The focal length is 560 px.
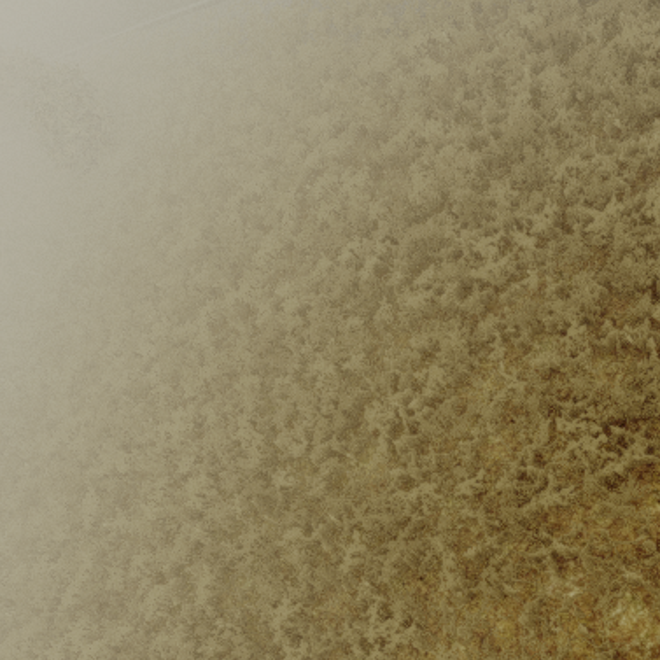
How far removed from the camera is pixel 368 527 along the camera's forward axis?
7530 millimetres

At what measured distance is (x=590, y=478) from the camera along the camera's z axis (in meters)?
6.39

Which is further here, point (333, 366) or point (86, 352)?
point (86, 352)

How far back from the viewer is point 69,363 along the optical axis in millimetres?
14868

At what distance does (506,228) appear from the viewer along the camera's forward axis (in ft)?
31.0

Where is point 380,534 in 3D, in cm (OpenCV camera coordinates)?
(71, 289, 752)

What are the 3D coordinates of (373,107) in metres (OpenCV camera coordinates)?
(0.94, -4.63, 12.58)

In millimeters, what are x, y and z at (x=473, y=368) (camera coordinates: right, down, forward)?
(2178, 631, 8455)

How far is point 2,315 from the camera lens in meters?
20.9

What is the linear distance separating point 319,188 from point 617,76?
226 inches

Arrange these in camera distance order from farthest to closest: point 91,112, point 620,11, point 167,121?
point 91,112 → point 167,121 → point 620,11

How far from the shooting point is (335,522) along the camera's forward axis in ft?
26.7

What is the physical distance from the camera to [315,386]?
10035mm

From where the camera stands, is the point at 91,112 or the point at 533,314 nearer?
the point at 533,314

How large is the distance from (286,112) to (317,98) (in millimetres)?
1125

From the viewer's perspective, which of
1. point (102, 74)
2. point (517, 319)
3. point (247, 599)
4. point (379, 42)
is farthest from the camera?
point (102, 74)

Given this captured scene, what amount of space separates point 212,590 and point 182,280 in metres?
7.93

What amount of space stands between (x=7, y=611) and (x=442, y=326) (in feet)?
36.9

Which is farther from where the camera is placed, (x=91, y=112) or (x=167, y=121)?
(x=91, y=112)

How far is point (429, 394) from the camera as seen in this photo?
8.47m

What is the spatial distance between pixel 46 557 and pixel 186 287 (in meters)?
7.04

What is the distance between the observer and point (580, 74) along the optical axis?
9809 millimetres

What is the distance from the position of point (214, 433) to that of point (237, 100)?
10832mm
